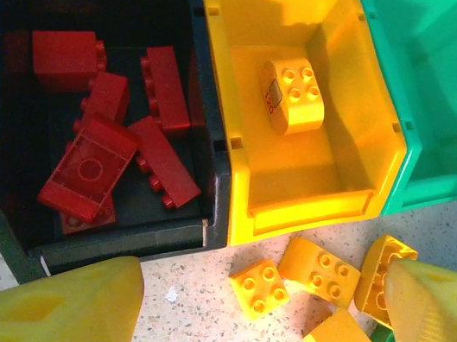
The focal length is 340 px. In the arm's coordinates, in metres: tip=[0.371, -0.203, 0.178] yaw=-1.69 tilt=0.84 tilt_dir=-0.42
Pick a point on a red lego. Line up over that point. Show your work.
Red lego: at (159, 160)
Where the gripper would land: (192, 269)
Error right in the image ≈ -0.030 m
Error up in the image ≈ 0.069 m
Image right, in the arm's axes = (cos(yaw), sin(yaw)) = (cos(-1.69), sin(-1.69)) = (-0.119, -0.993)
Image up, in the arm's axes = (-sin(yaw), cos(yaw)) = (0.993, -0.119)
Move = error right × image right + error up × image up = -0.030 × (-0.119, -0.993) + 0.069 × (0.993, -0.119) = (0.072, 0.022) m
Target = tip + move = (0.371, -0.203) + (0.072, 0.022) = (0.443, -0.181) m
Distance to move = √(0.072² + 0.022²) = 0.075 m
Lined up already (within 0.02 m)? 0.075 ≥ 0.02, so no
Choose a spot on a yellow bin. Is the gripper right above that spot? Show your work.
Yellow bin: at (330, 174)
Where the gripper would land: (192, 269)
Error right in the image ≈ 0.111 m
Error up in the image ≈ 0.077 m
Image right, in the arm's axes = (cos(yaw), sin(yaw)) = (cos(-1.69), sin(-1.69)) = (-0.119, -0.993)
Image up, in the arm's axes = (-sin(yaw), cos(yaw)) = (0.993, -0.119)
Move = error right × image right + error up × image up = 0.111 × (-0.119, -0.993) + 0.077 × (0.993, -0.119) = (0.063, -0.119) m
Target = tip + move = (0.371, -0.203) + (0.063, -0.119) = (0.434, -0.322) m
Distance to move = √(0.063² + (-0.119)²) = 0.135 m
Lined up (within 0.02 m)? 0.135 ≥ 0.02, so no
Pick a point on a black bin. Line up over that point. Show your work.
Black bin: at (138, 9)
Where the gripper would land: (192, 269)
Error right in the image ≈ -0.056 m
Error up in the image ≈ 0.171 m
Image right, in the arm's axes = (cos(yaw), sin(yaw)) = (cos(-1.69), sin(-1.69)) = (-0.119, -0.993)
Image up, in the arm's axes = (-sin(yaw), cos(yaw)) = (0.993, -0.119)
Move = error right × image right + error up × image up = -0.056 × (-0.119, -0.993) + 0.171 × (0.993, -0.119) = (0.176, 0.035) m
Target = tip + move = (0.371, -0.203) + (0.176, 0.035) = (0.547, -0.168) m
Distance to move = √(0.176² + 0.035²) = 0.179 m
Lined up already (within 0.02 m)? 0.179 ≥ 0.02, so no
